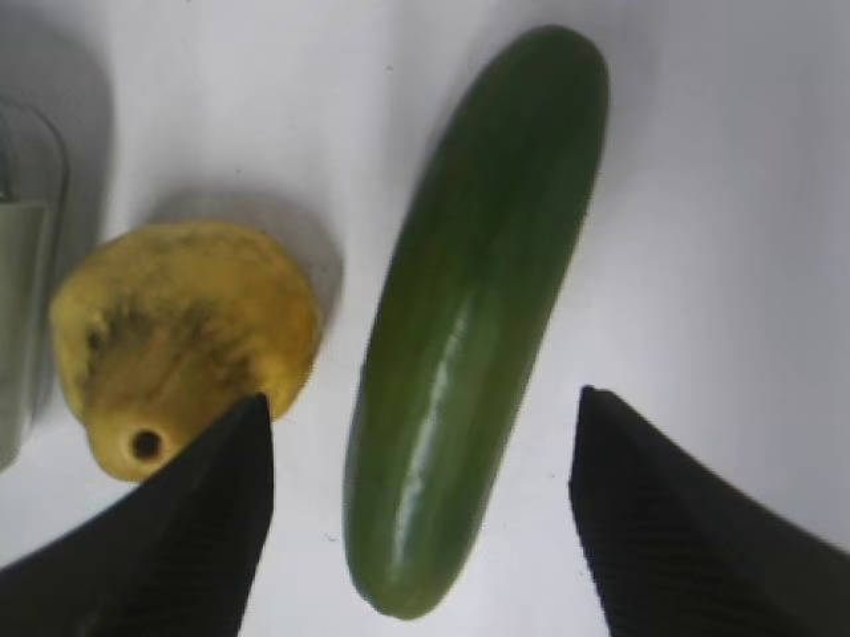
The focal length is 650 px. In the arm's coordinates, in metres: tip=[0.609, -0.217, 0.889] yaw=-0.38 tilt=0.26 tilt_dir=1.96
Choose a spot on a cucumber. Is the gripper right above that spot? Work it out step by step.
Cucumber: at (478, 305)
Going straight down, the gripper lands at: (456, 340)
Offset right in the picture ≈ 0.006 m
Offset up in the picture ≈ 0.010 m
Picture right, in the arm's axes = (cos(yaw), sin(yaw)) = (cos(-0.38), sin(-0.38)) = (0.929, -0.371)
Picture up, in the arm's axes = (-sin(yaw), cos(yaw)) = (0.371, 0.929)
Move = offset right × picture right + offset up × picture up = 0.006 × (0.929, -0.371) + 0.010 × (0.371, 0.929) = (0.009, 0.007) m
New position = tip + move = (0.609, -0.217) + (0.009, 0.007) = (0.618, -0.210) m
Length of the move = √(0.009² + 0.007²) = 0.011 m
Lined up (within 0.02 m)? 0.011 < 0.02, so yes
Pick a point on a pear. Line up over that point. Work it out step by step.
Pear: at (187, 339)
Going straight down, the gripper lands at: (456, 340)
Offset right in the picture ≈ -0.064 m
Offset up in the picture ≈ 0.004 m
Picture right, in the arm's axes = (cos(yaw), sin(yaw)) = (cos(-0.38), sin(-0.38)) = (0.929, -0.371)
Picture up, in the arm's axes = (-sin(yaw), cos(yaw)) = (0.371, 0.929)
Move = offset right × picture right + offset up × picture up = -0.064 × (0.929, -0.371) + 0.004 × (0.371, 0.929) = (-0.058, 0.027) m
New position = tip + move = (0.609, -0.217) + (-0.058, 0.027) = (0.551, -0.190) m
Length of the move = √((-0.058)² + 0.027²) = 0.064 m
Lined up before moving (within 0.02 m)? 0.064 ≥ 0.02, so no
